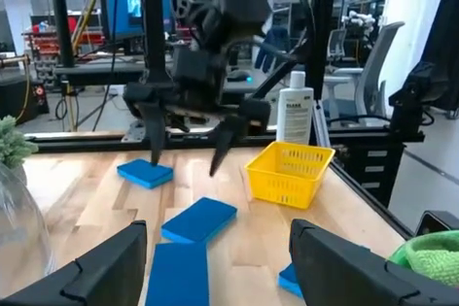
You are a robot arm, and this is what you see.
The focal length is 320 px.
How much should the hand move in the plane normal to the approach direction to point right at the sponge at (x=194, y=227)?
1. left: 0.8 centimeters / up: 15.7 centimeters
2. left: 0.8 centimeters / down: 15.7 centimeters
2. left: 0.8 centimeters / down: 15.7 centimeters
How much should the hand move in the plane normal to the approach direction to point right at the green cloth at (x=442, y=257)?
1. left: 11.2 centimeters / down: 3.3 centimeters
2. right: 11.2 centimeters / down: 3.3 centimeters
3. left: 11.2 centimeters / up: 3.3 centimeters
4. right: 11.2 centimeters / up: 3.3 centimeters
2. right: 11.2 centimeters / down: 3.3 centimeters
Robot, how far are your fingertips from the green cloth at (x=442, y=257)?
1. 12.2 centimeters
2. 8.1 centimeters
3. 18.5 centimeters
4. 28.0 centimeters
1. 12.2 centimeters
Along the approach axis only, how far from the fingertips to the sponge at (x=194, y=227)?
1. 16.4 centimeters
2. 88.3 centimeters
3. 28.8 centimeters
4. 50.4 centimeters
3. 28.8 centimeters
